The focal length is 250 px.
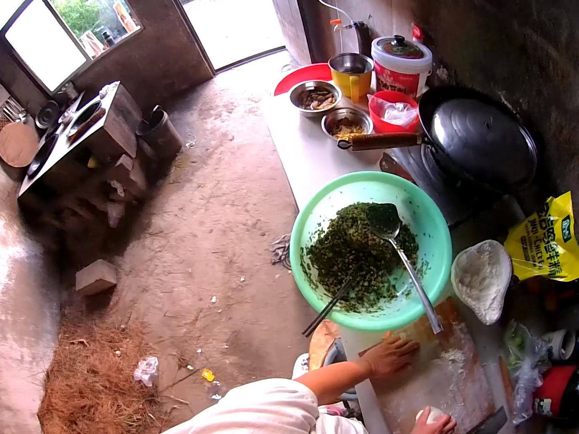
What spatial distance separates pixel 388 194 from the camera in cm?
62.7

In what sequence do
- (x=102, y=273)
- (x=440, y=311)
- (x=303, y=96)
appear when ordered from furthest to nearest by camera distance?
(x=102, y=273) > (x=303, y=96) > (x=440, y=311)

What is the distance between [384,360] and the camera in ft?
1.520

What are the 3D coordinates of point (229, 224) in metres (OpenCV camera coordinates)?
(-0.403, 0.052, 1.665)

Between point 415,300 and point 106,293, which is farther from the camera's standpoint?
point 106,293

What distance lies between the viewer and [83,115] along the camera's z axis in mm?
1479

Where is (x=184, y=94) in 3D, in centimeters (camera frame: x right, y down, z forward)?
(-109.0, -130.4, 228.4)

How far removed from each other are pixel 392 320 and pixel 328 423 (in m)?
0.285

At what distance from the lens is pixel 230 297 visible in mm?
1401

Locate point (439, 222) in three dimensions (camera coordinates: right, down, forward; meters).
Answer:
(0.358, 0.013, 0.527)

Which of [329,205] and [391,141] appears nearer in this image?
[391,141]

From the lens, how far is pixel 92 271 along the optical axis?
1514 mm

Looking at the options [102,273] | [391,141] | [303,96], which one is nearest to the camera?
[391,141]

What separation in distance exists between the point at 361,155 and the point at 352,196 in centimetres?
21.0

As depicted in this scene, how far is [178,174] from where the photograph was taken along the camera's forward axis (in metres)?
1.882

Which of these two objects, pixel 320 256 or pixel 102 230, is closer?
pixel 320 256

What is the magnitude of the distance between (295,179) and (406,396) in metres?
0.672

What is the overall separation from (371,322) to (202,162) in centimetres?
176.8

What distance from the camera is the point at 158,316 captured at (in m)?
1.428

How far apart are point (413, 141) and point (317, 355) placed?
2.253 ft

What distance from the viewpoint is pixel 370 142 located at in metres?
0.467

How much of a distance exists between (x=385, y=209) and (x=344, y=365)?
39.6 centimetres

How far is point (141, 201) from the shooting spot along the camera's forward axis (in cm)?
177.8
